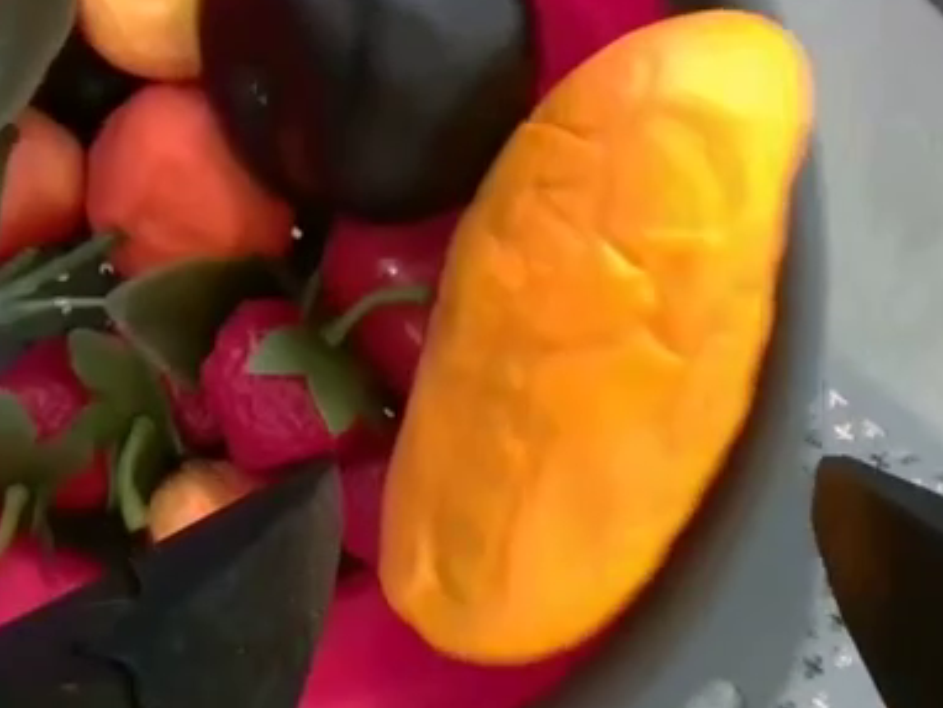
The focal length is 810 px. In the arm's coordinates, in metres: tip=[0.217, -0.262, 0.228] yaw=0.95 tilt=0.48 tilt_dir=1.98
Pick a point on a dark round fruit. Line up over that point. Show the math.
Dark round fruit: at (369, 50)
Spot straight below the gripper: (566, 491)
Offset right in the image ≈ -0.030 m
Offset up in the image ≈ 0.067 m
Image right, in the arm's axes = (cos(yaw), sin(yaw)) = (cos(0.95), sin(0.95)) = (0.582, 0.813)
Image up, in the arm's axes = (-sin(yaw), cos(yaw)) = (-0.813, 0.582)
Move = offset right × image right + offset up × image up = -0.030 × (0.582, 0.813) + 0.067 × (-0.813, 0.582) = (-0.072, 0.015) m
Target = tip + move = (0.217, -0.262) + (-0.072, 0.015) = (0.145, -0.247) m
Length of the move = √((-0.072)² + 0.015²) = 0.074 m
Lined up before moving (within 0.02 m)? 0.074 ≥ 0.02, so no
